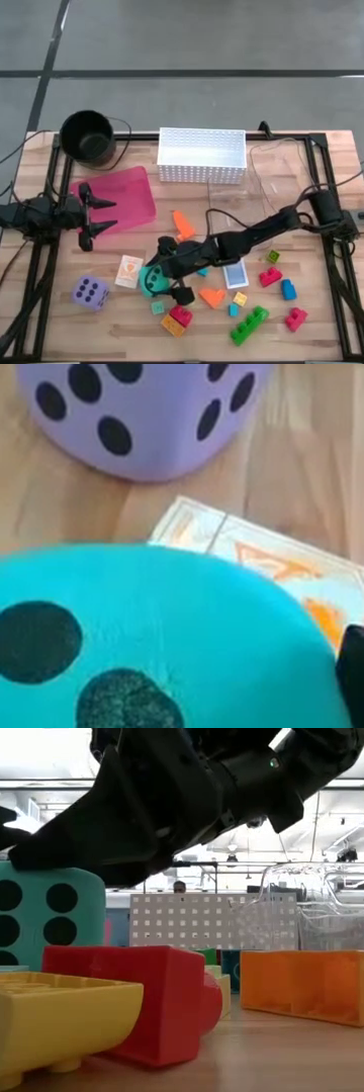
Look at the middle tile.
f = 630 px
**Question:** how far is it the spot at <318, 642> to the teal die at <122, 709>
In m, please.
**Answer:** roughly 0.038 metres

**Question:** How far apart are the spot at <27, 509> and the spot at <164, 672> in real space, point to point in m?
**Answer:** roughly 0.152 metres

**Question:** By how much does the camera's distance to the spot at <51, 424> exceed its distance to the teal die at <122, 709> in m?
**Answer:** roughly 0.155 metres

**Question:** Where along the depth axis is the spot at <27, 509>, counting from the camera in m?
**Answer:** roughly 0.240 metres

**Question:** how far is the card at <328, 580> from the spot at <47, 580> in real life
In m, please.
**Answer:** roughly 0.122 metres

